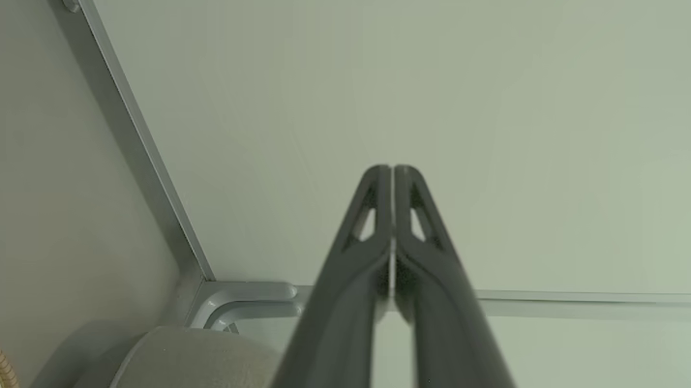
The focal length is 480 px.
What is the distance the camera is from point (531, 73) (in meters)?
0.565

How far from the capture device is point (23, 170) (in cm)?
60.2

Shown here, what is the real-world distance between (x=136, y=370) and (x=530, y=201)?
602 millimetres

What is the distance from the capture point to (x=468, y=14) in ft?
1.742

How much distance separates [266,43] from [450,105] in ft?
0.833

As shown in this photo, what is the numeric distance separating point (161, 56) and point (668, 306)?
0.924m

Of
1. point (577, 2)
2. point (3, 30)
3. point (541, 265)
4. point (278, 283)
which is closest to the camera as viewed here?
point (577, 2)

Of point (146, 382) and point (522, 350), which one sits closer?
point (146, 382)

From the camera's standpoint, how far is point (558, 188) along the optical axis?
0.680 metres

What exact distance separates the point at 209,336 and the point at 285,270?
0.670 ft

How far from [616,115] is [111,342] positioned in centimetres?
81.0

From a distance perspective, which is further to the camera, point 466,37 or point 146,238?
point 146,238

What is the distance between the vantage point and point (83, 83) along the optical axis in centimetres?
69.3

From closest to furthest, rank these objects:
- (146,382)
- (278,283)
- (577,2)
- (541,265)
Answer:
(577,2) < (146,382) < (541,265) < (278,283)

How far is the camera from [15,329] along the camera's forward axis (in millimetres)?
596

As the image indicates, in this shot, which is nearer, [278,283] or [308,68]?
[308,68]

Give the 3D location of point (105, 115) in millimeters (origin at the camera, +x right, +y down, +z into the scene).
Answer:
(-369, -122, 738)

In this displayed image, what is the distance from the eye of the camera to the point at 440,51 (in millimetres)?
567

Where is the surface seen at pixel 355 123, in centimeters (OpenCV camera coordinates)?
(1.6, -10.0, 65.7)

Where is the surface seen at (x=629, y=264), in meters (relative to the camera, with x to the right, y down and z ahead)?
(0.474, 0.119, 0.759)

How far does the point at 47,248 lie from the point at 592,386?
3.418ft

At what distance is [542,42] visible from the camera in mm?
536

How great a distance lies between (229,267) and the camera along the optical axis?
2.975 ft
